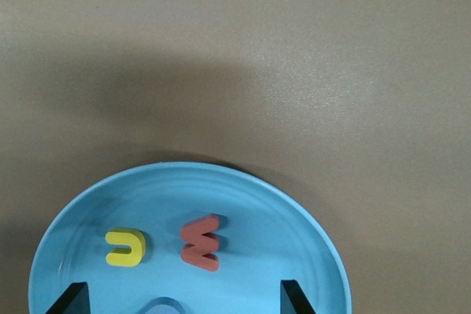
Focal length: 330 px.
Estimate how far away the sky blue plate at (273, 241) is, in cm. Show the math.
Physical size ≈ 18.2 cm
Edge pixels: (33, 264), (342, 264)
Size in the image = 342 - 33 = 309 px
Depth = focal length * physical size / size in the image = 330 * 18.2 / 309 = 19.4 cm
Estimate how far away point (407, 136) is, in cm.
18.9
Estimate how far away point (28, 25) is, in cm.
18.6
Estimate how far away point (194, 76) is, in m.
0.188
